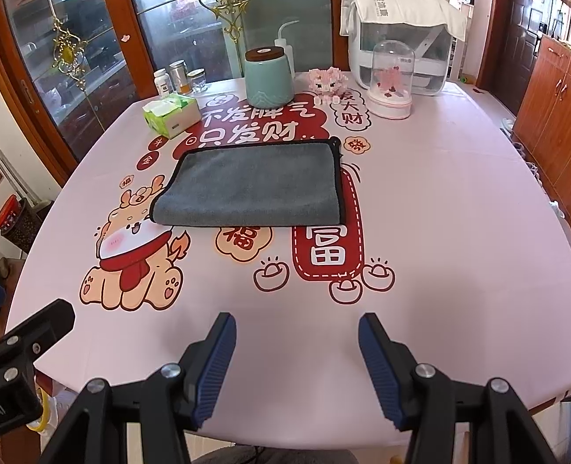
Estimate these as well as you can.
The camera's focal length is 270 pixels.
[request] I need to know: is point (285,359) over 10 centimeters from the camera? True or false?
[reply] true
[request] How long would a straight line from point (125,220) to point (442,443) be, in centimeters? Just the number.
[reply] 51.1
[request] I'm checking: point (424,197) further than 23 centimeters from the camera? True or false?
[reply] true
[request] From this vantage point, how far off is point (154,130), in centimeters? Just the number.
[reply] 60.2
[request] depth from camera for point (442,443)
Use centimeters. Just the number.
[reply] 4.2
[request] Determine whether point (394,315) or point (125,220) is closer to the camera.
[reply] point (394,315)
